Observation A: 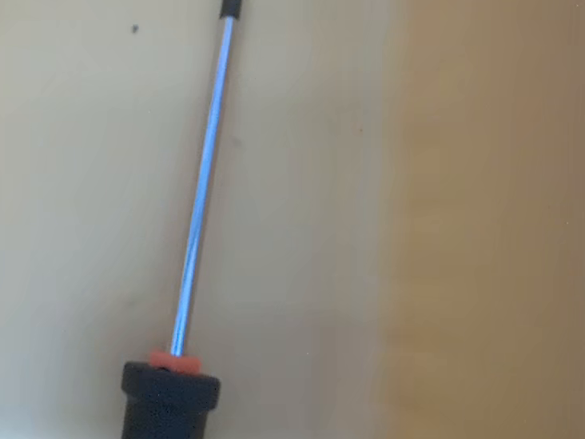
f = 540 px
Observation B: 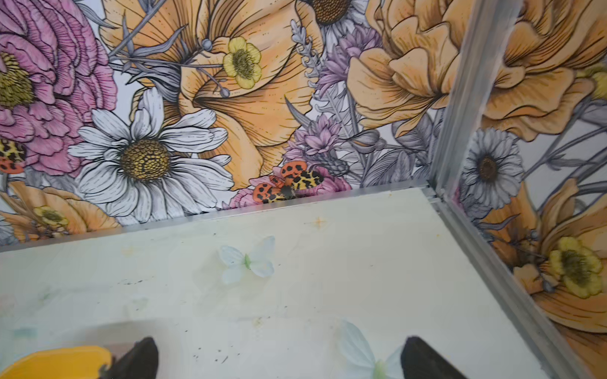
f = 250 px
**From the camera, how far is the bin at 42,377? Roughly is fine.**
27 centimeters.

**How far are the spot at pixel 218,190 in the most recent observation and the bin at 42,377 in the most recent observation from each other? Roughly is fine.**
36 centimeters.

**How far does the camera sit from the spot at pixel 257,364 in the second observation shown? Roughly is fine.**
30 centimeters.

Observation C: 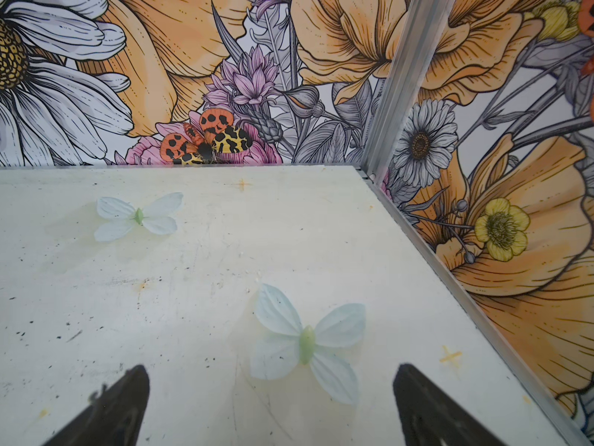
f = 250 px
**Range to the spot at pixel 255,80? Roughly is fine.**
37 centimeters.

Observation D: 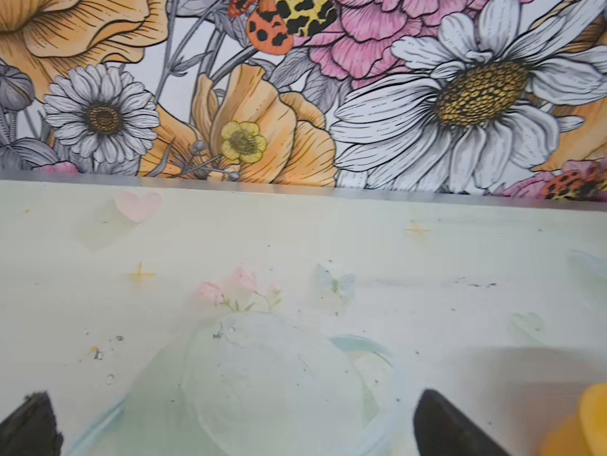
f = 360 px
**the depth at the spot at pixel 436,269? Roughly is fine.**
45 centimeters.

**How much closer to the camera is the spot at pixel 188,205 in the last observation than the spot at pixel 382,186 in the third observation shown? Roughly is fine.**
9 centimeters.

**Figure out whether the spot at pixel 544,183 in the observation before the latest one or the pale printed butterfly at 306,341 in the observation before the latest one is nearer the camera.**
The pale printed butterfly at 306,341 in the observation before the latest one.

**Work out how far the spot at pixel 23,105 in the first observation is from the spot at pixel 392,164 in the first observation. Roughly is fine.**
10 centimeters.

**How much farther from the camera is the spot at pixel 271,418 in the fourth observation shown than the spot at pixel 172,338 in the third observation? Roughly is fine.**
9 centimeters.

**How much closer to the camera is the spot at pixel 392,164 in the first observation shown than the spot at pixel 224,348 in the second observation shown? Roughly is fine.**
15 centimeters.

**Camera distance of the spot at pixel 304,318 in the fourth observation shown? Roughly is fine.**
35 centimeters.

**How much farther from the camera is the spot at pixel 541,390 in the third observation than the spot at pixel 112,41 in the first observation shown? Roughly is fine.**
12 centimeters.

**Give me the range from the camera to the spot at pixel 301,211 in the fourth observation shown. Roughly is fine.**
45 centimeters.

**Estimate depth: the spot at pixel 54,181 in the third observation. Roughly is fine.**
31 centimeters.

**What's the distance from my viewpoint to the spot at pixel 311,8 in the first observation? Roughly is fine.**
16 centimeters.

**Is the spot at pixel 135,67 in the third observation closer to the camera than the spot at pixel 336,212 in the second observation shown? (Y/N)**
Y.

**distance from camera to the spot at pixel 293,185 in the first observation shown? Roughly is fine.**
16 centimeters.

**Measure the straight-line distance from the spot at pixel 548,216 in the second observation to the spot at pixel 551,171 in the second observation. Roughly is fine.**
5 centimeters.

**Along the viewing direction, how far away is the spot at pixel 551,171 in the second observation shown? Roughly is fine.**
34 centimeters.

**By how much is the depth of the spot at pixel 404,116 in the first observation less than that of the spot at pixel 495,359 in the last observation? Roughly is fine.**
22 centimeters.

